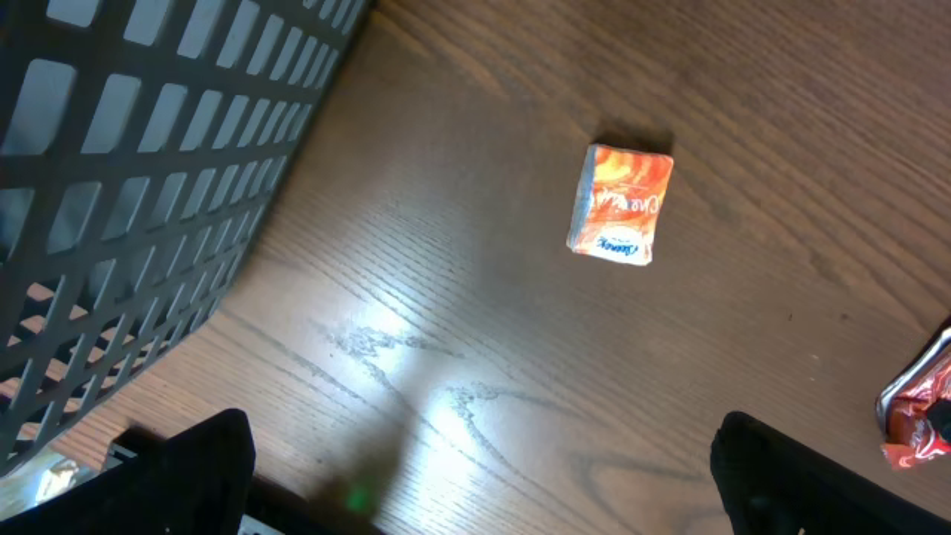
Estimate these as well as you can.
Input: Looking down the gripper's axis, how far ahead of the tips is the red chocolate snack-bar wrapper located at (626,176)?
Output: about 24.1 centimetres
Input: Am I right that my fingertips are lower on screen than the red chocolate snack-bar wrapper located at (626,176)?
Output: yes
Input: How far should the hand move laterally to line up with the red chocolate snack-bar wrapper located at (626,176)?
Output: right by 9.7 centimetres
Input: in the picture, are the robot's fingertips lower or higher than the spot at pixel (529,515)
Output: higher
